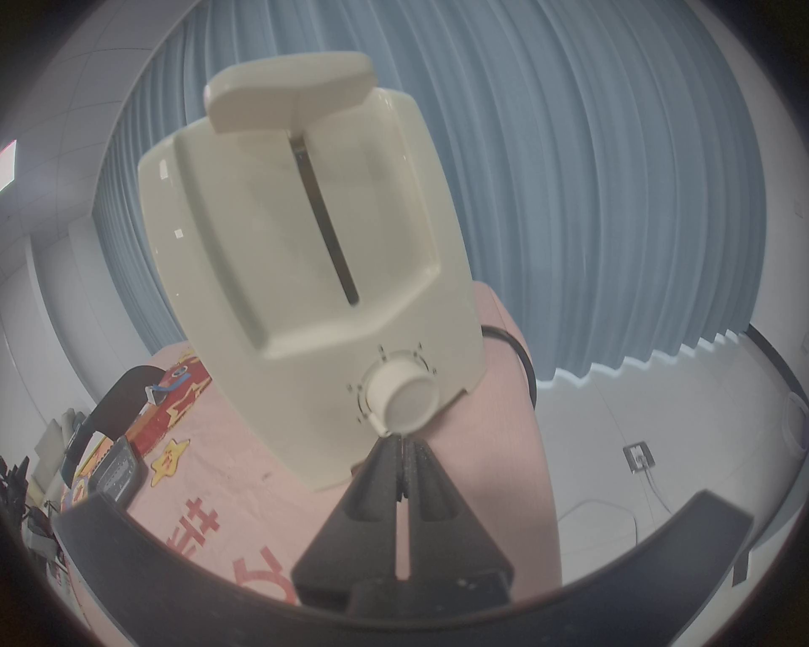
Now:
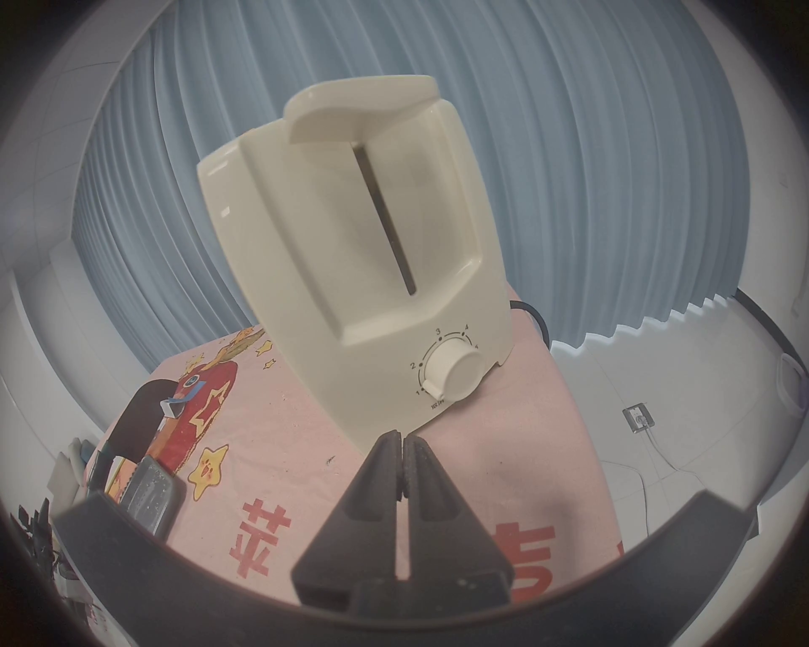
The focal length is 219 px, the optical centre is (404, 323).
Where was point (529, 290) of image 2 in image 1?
[535, 314]
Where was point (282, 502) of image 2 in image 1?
[217, 506]
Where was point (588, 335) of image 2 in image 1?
[593, 365]
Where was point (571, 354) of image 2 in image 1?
[574, 385]
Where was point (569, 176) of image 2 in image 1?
[584, 199]
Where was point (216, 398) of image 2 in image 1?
[194, 392]
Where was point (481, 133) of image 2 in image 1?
[495, 150]
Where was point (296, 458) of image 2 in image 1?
[238, 466]
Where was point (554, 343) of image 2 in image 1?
[558, 371]
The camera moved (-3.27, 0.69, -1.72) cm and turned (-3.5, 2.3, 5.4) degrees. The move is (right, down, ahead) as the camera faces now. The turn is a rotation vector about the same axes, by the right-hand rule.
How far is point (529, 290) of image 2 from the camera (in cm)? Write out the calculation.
In image 1: (535, 314)
Lens distortion: too large to triangulate
Estimated depth: about 83.2 cm
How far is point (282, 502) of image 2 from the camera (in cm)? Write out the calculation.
In image 1: (217, 506)
Lens distortion: too large to triangulate
Estimated depth: about 10.4 cm
